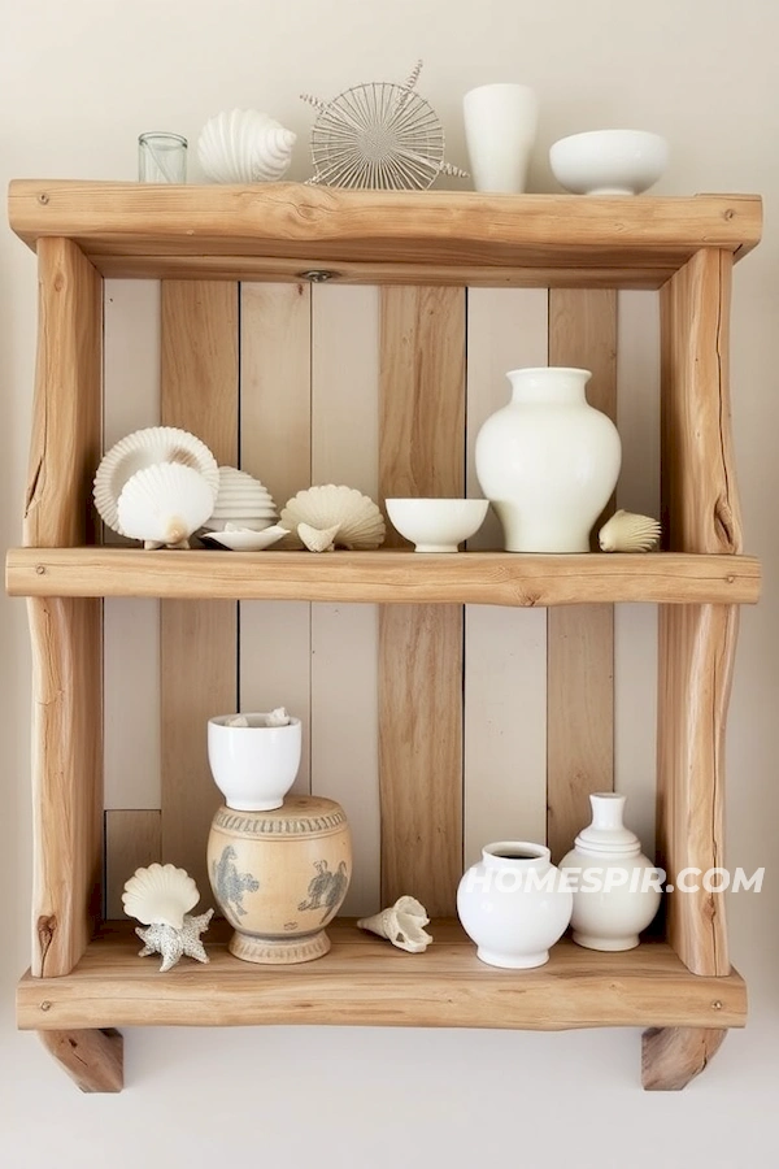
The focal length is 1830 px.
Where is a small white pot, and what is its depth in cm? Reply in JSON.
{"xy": [609, 879], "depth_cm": 198.8}
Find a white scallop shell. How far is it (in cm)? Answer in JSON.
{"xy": [148, 456], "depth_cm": 197.4}
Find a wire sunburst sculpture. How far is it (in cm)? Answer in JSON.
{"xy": [378, 138], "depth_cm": 199.9}
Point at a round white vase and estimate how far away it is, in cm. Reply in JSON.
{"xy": [548, 461], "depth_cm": 192.3}
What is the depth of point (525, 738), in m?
2.10
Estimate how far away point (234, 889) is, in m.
1.93
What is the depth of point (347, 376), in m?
2.09
